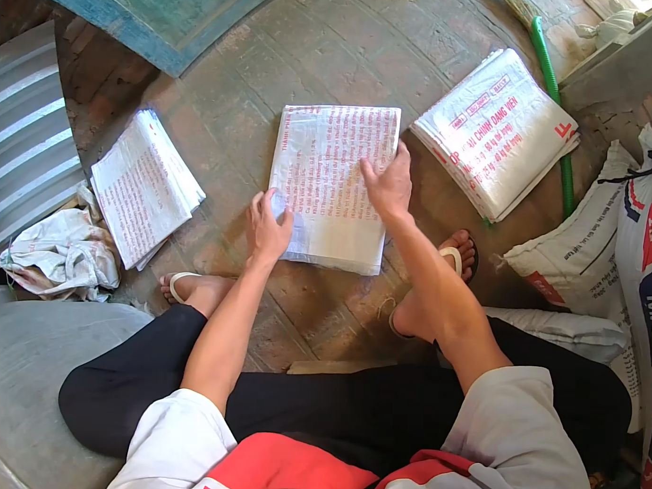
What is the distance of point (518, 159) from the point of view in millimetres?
497

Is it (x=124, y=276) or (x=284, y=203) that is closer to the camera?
(x=284, y=203)

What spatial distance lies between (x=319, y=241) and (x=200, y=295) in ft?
0.891

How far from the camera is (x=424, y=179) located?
58.7cm

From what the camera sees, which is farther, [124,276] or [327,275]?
[124,276]

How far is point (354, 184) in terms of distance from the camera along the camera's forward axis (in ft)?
1.881

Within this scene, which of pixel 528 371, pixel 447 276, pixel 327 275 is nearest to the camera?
pixel 528 371

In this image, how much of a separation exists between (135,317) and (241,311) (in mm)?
385

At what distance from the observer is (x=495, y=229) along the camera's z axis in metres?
0.562

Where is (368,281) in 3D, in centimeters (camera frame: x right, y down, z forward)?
(9.2, 8.1, 62.1)

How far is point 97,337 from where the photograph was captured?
1.329 feet

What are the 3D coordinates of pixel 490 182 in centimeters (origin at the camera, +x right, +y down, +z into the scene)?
(33.0, -12.4, 50.7)

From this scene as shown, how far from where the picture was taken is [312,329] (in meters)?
0.648

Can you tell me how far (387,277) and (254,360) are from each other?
0.390 metres

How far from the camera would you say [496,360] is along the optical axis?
26.5 centimetres

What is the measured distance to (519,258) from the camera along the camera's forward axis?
1.409 feet

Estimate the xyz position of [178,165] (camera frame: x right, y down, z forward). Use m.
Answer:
(-0.364, -0.194, 0.632)

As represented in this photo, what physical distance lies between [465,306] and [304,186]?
0.400 meters

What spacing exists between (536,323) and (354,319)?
386 mm

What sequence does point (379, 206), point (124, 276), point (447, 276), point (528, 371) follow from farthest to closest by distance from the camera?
point (124, 276), point (379, 206), point (447, 276), point (528, 371)

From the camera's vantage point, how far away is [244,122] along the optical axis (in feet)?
2.090

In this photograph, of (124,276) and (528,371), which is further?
(124,276)

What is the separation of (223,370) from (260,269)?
200 mm
